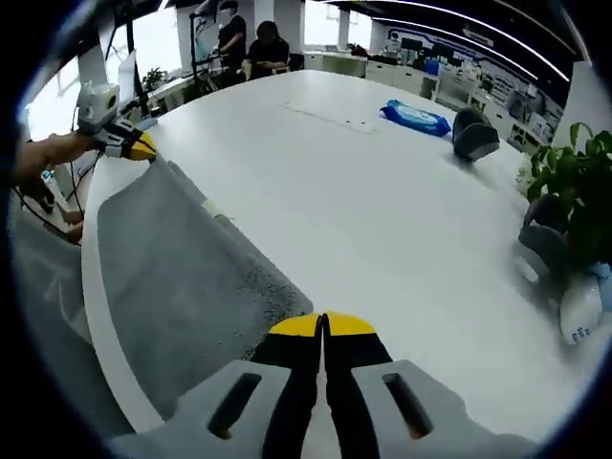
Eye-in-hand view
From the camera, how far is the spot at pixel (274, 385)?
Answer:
45 millimeters
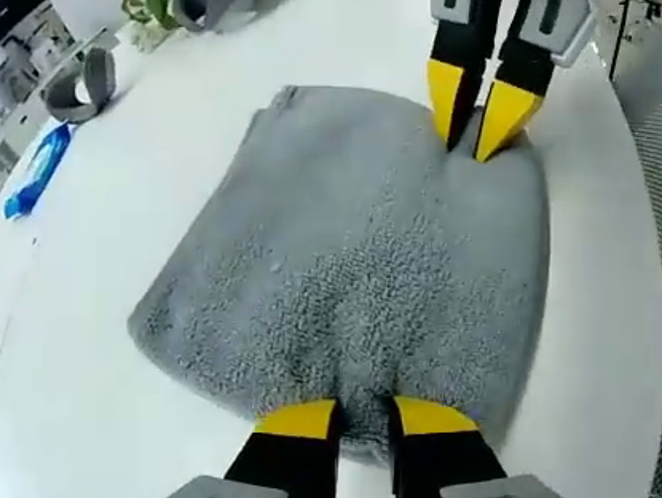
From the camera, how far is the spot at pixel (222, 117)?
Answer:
278 millimeters
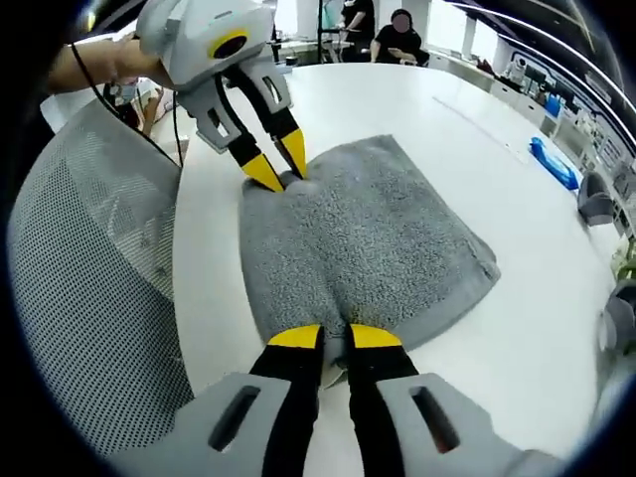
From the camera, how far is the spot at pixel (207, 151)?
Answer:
272 millimeters
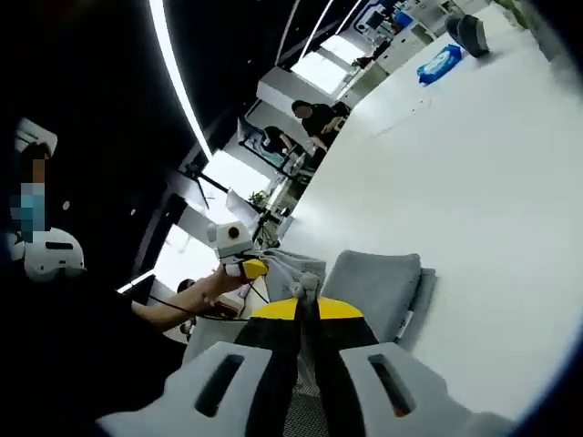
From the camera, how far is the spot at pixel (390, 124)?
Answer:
474 millimeters
